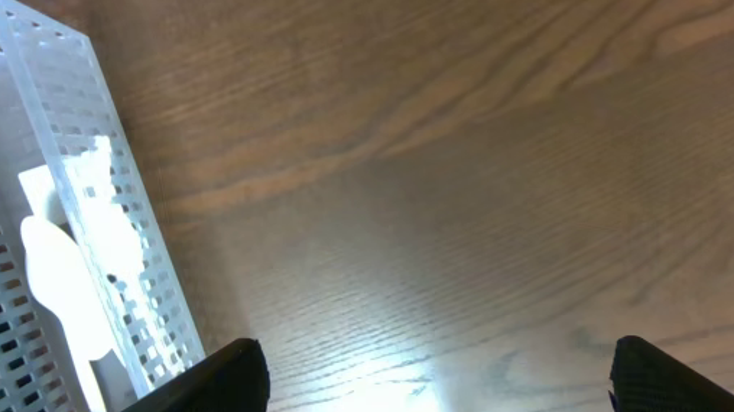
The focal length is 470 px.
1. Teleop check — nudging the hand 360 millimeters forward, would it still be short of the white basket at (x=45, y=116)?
no
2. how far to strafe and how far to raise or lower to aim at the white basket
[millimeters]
220 left / 7 up
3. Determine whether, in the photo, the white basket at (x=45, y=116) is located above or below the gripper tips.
above
